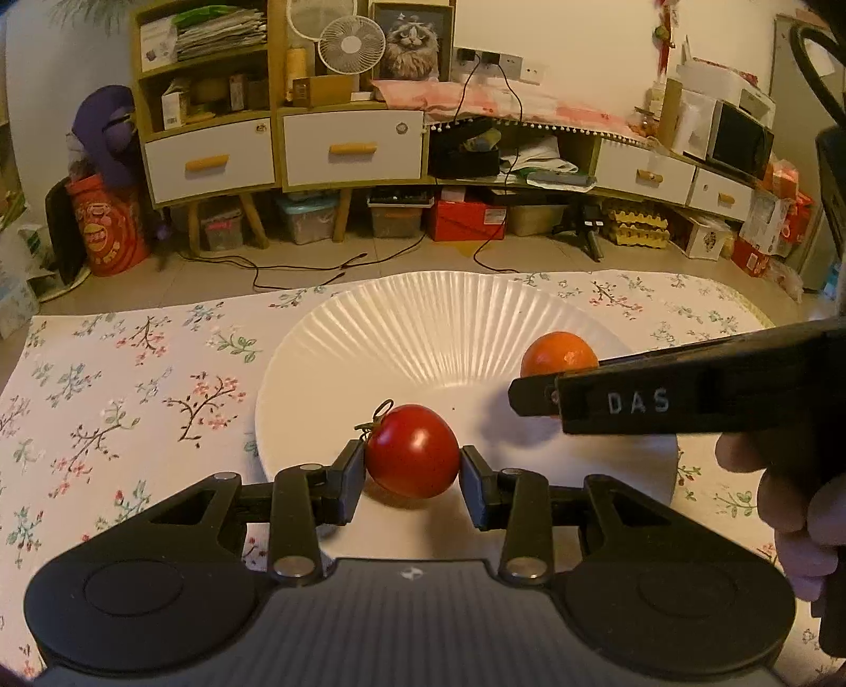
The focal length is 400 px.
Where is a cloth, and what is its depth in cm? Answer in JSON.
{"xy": [132, 381], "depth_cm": 22.7}
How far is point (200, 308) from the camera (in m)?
0.290
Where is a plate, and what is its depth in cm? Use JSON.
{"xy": [401, 322], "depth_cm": 23.9}
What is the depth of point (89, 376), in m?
0.226
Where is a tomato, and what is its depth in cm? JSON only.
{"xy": [413, 449], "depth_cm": 13.5}
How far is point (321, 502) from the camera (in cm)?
10.1
